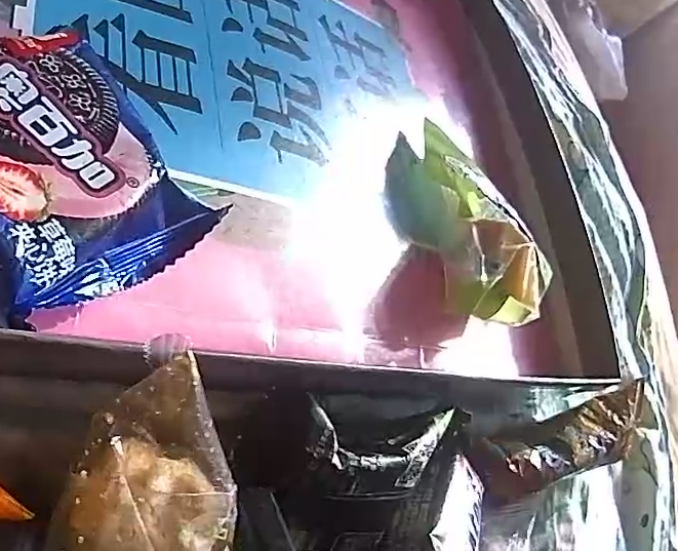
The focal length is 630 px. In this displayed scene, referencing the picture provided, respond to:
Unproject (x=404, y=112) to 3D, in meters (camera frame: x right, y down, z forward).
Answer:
(0.030, -0.067, 0.259)

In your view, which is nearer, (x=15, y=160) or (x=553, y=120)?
(x=15, y=160)

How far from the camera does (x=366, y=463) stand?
0.451 feet

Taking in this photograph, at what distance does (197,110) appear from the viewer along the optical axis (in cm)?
17.6

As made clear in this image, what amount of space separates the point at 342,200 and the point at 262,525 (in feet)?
0.402

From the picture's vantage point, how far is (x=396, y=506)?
0.148 meters

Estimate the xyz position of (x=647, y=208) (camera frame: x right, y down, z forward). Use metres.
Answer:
(0.869, -0.197, 1.609)

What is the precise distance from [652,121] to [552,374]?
5.425 feet

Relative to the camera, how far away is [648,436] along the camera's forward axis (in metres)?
0.359

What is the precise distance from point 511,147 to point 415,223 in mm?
109

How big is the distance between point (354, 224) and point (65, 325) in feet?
0.348

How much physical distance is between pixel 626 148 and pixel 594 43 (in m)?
0.424

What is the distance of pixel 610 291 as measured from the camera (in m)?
0.378

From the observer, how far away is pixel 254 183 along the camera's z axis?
0.180m

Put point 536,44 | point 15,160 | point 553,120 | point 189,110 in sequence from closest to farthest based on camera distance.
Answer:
point 15,160, point 189,110, point 553,120, point 536,44

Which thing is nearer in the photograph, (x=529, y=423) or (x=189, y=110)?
(x=189, y=110)

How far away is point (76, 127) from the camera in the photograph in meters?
0.118

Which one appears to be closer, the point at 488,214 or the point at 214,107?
the point at 214,107

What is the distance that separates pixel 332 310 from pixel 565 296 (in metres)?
0.146

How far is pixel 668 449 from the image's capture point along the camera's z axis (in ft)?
1.270

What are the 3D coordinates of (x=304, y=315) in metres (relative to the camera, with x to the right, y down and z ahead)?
(-0.010, 0.011, 0.174)

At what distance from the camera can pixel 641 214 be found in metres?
0.549

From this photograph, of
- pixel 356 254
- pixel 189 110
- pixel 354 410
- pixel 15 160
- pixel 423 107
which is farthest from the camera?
pixel 423 107
